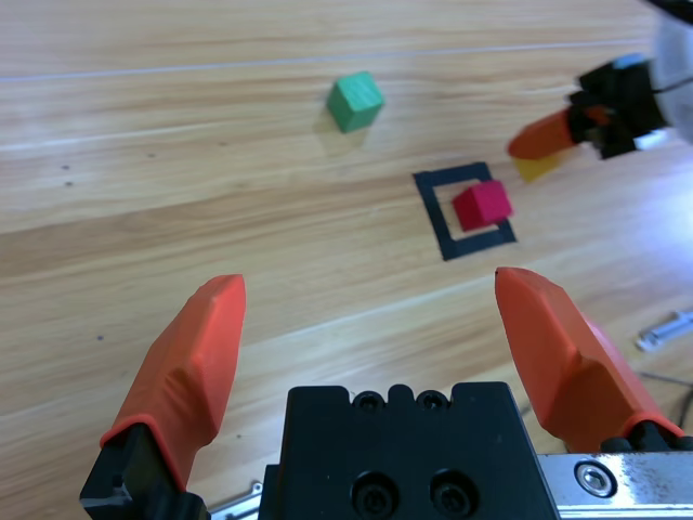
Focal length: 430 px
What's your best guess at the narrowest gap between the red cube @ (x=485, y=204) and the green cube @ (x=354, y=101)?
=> 11.9 centimetres
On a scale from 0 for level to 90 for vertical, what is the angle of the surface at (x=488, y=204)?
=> 10°
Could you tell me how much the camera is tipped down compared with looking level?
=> 67°
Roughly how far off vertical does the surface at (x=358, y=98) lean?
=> 88°
